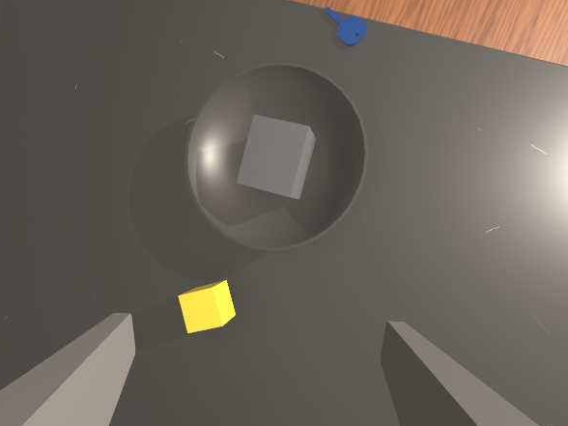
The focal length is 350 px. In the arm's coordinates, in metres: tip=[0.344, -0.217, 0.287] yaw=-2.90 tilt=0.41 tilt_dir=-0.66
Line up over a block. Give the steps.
Block: pixel (276, 156)
Spot straight below the gripper: (327, 248)
Gap right in the picture ≈ -0.043 m
Gap up in the picture ≈ 0.087 m
Picture right, in the arm's axes = (cos(yaw), sin(yaw)) = (cos(-2.90), sin(-2.90)) = (-0.971, -0.239)
Picture up, in the arm's axes = (-sin(yaw), cos(yaw)) = (0.239, -0.971)
Move = gap right * picture right + gap up * picture up = -0.043 * (-0.971, -0.239) + 0.087 * (0.239, -0.971) = (0.063, -0.074) m
Target = tip + move = (0.344, -0.217) + (0.063, -0.074) = (0.407, -0.291) m
Distance to move = sqrt(0.063^2 + (-0.074)^2) = 0.097 m
Lined up already (within 0.02 m)? 0.097 >= 0.02, so no
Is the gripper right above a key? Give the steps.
Key: pixel (348, 28)
Spot straight below the gripper: (327, 248)
Gap right in the picture ≈ 0.014 m
Gap up in the picture ≈ 0.225 m
Picture right, in the arm's axes = (cos(yaw), sin(yaw)) = (cos(-2.90), sin(-2.90)) = (-0.971, -0.239)
Picture up, in the arm's axes = (-sin(yaw), cos(yaw)) = (0.239, -0.971)
Move = gap right * picture right + gap up * picture up = 0.014 * (-0.971, -0.239) + 0.225 * (0.239, -0.971) = (0.040, -0.222) m
Target = tip + move = (0.344, -0.217) + (0.040, -0.222) = (0.384, -0.439) m
Distance to move = sqrt(0.040^2 + (-0.222)^2) = 0.226 m
Lined up (within 0.02 m)? 0.226 >= 0.02, so no
